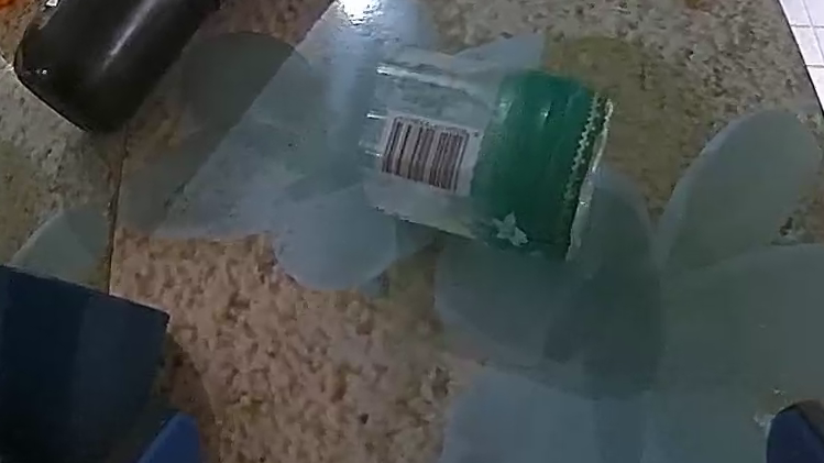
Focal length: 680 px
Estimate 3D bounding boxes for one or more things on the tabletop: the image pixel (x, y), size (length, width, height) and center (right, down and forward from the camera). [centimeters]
- clear plastic jar: [493, 154], [7.7, 5.4, 6.3], [2.5, -2.0, 23.9] cm

